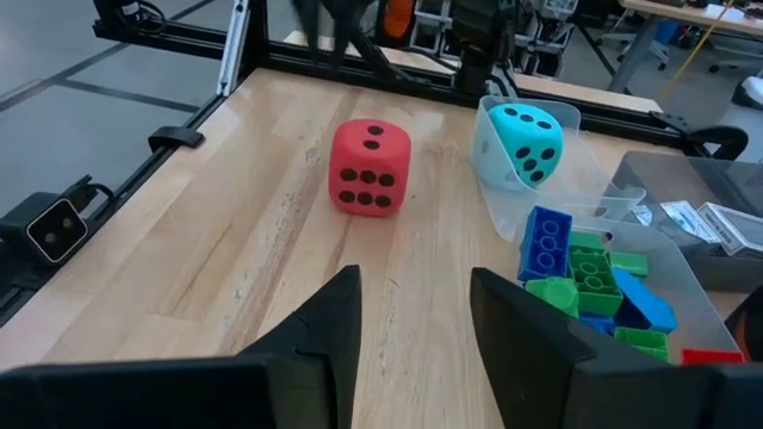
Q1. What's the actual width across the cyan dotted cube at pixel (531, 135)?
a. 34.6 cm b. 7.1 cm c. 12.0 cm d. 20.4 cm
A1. b.

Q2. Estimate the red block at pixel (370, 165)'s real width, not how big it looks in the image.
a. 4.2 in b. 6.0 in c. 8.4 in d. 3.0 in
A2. d.

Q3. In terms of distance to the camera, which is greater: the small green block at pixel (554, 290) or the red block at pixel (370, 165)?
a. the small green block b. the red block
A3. b.

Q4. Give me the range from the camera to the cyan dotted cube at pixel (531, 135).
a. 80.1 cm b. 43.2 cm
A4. b.

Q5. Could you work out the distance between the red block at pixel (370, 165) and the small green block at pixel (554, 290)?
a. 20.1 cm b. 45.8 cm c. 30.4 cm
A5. a.

